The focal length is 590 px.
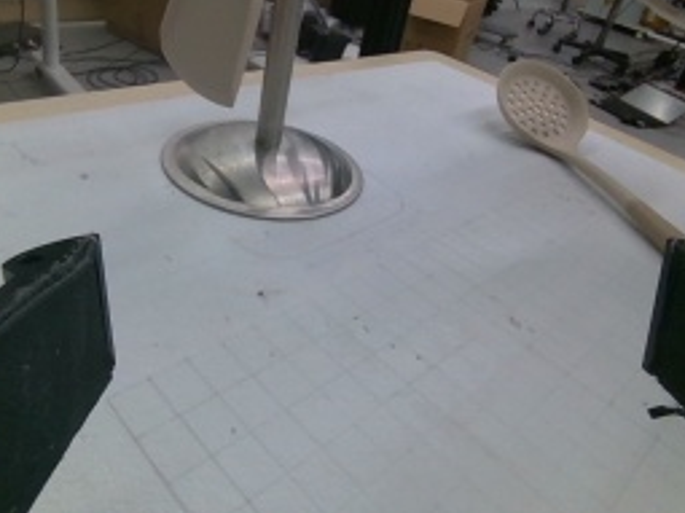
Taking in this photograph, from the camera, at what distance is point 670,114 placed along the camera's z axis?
296.1 centimetres

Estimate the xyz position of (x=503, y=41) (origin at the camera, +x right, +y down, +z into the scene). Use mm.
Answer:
(967, -1296, 3489)

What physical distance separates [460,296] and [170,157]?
0.732 ft

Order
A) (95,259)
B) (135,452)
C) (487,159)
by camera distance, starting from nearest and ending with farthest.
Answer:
(95,259) < (135,452) < (487,159)

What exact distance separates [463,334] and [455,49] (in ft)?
8.12

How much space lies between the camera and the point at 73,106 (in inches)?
17.86

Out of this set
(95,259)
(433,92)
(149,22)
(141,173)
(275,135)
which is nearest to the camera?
(95,259)

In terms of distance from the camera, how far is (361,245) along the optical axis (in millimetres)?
376

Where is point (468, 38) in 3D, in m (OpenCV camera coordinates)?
(0.589, -1.022, 2.713)

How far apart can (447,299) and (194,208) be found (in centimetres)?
16.9

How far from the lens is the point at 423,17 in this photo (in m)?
2.52

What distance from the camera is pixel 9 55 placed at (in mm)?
1951

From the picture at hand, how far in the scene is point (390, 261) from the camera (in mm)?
368

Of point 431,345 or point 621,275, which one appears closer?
point 431,345

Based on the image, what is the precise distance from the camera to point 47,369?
70 millimetres

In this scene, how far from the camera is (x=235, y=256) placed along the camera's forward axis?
340mm

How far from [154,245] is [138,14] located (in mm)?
2255

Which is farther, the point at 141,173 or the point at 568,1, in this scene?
the point at 568,1

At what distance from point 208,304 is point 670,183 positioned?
1.617 feet

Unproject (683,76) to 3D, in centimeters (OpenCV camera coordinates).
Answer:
(185.1, -98.1, 318.3)

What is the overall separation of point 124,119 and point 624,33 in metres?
4.01

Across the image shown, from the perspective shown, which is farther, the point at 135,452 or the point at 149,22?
the point at 149,22

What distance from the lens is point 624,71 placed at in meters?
3.48
